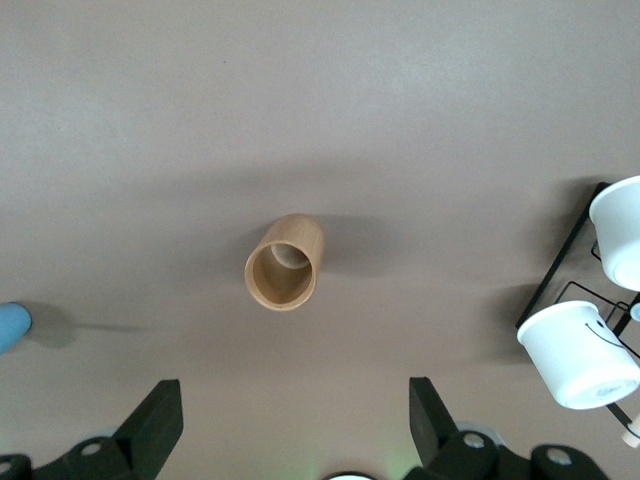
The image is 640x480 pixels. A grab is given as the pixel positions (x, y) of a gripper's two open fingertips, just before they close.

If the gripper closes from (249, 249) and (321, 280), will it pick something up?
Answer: Yes

